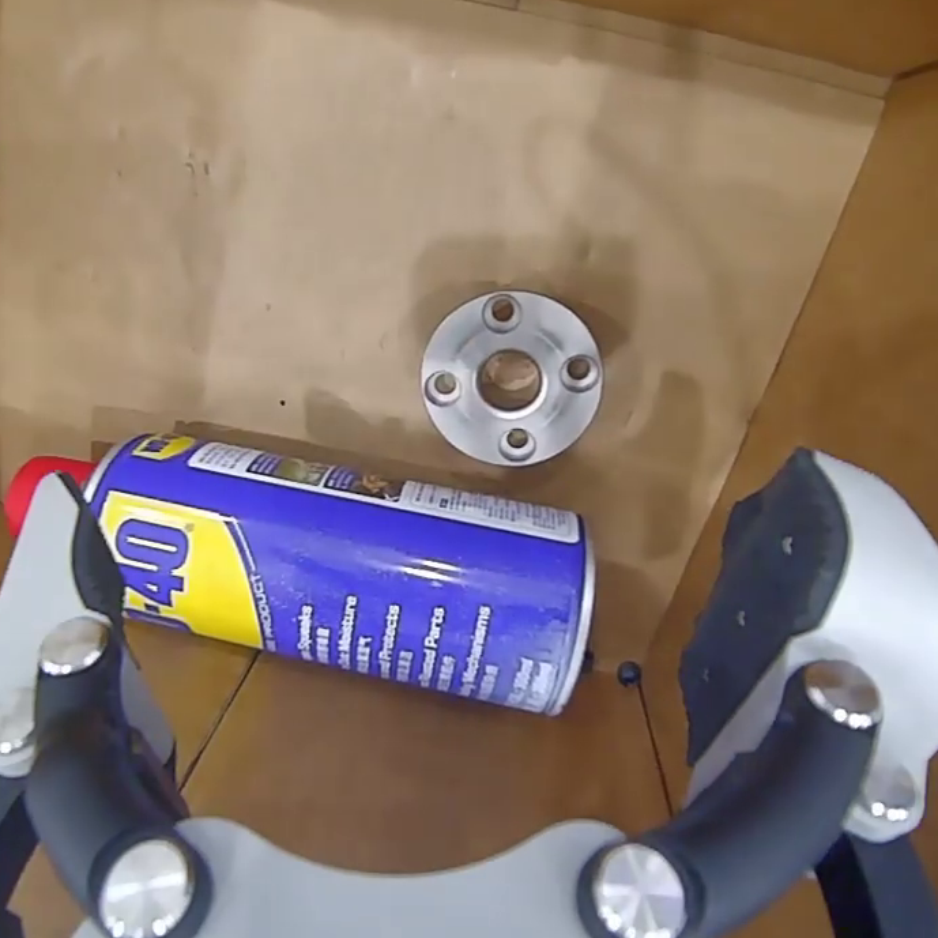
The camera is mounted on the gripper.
The distance from the round metal flange @ [508, 366] to the spray can @ [406, 581] is 8cm.
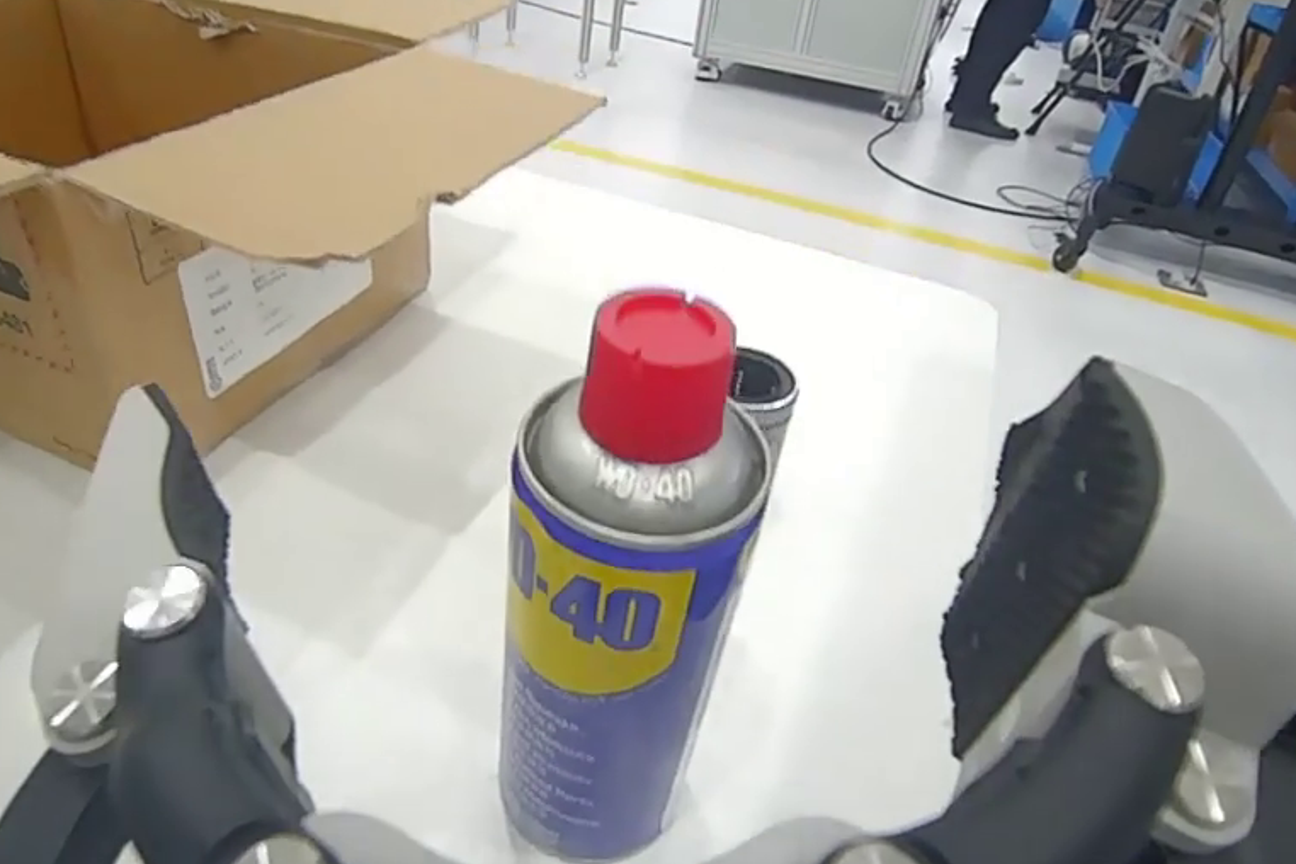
The distance from the brown cardboard box @ [24, 191] to the spray can @ [636, 466] is 27cm.
